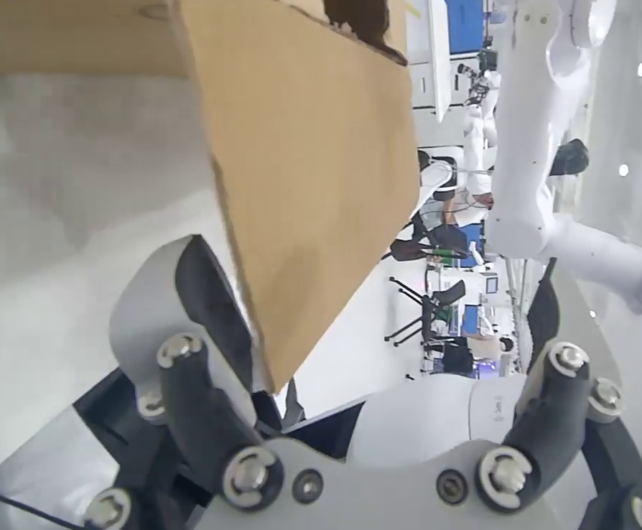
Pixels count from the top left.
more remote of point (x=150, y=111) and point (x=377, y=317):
Point (x=377, y=317)
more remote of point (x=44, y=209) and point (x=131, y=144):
Point (x=131, y=144)
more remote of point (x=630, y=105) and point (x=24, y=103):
Point (x=630, y=105)
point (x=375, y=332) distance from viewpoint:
3.190 meters
